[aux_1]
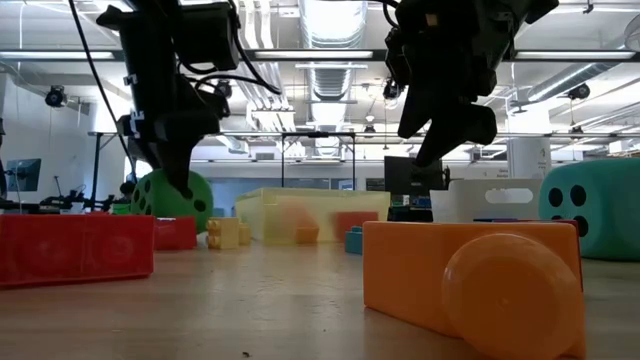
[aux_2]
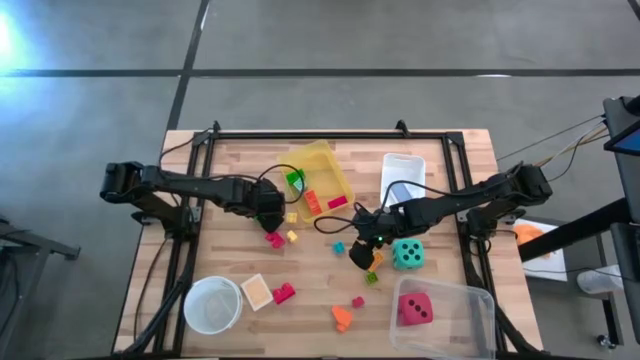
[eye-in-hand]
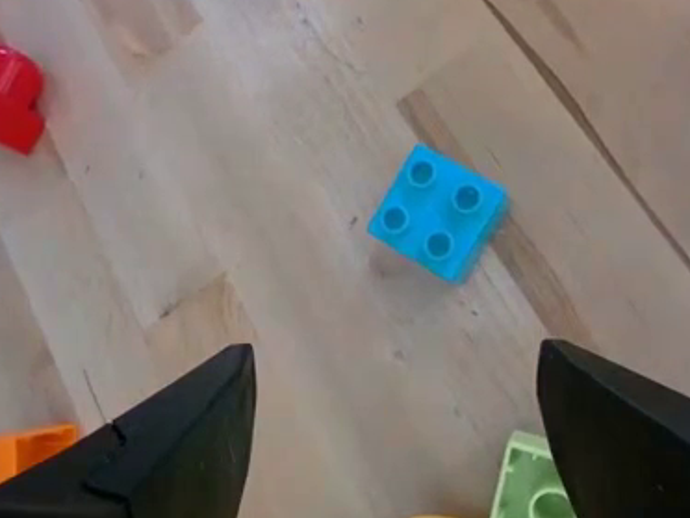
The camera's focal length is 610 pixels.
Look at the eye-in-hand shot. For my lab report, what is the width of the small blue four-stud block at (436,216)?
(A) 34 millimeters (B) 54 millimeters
A
